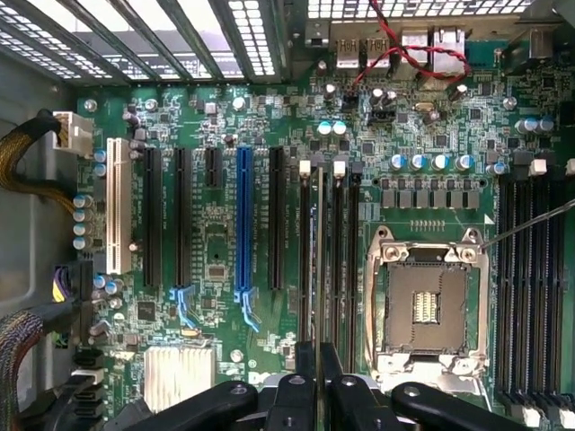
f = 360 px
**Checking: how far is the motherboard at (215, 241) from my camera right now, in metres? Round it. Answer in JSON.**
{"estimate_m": 0.23}

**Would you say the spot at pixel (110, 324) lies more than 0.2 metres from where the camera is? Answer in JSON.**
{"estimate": true}

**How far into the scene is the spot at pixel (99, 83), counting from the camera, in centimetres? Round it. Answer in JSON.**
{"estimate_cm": 23}

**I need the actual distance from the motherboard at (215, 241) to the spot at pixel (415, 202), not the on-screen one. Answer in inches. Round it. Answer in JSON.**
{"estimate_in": 5}

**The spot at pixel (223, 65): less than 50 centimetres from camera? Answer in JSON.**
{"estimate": true}

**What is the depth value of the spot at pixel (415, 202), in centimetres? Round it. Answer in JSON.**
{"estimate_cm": 22}

